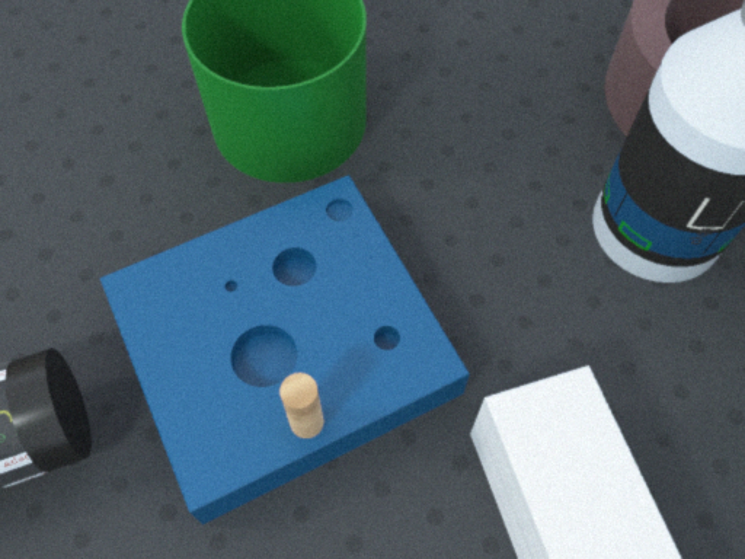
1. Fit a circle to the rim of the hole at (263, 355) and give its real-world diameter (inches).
1
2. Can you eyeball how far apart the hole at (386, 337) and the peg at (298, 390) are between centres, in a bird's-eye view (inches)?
2
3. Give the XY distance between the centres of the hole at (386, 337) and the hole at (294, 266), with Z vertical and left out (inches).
2
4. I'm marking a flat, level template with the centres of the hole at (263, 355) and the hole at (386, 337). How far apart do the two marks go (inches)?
2
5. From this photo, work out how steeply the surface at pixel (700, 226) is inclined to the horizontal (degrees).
90
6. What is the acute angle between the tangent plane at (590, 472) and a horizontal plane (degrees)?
0
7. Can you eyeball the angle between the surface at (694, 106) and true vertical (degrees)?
33
